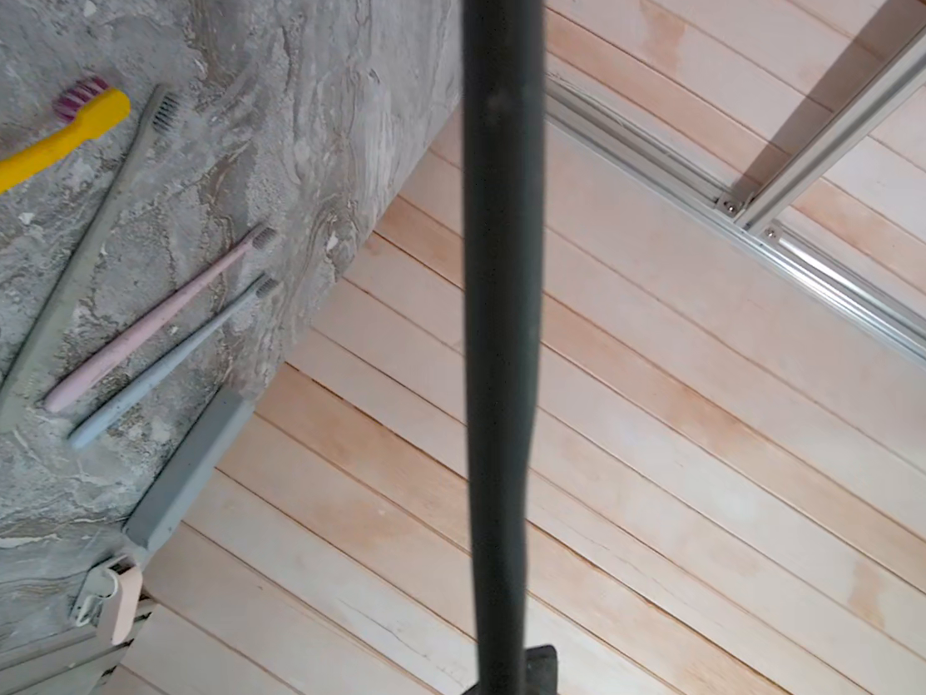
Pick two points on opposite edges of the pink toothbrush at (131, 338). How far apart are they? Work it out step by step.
True size ≈ 17.3 cm
Opposite edges: (46, 408), (270, 227)
Apparent size = √((270 - 46)² + (408 - 227)²) = 288 px
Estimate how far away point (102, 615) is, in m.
0.453
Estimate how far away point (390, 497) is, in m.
0.645
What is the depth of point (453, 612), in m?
0.634
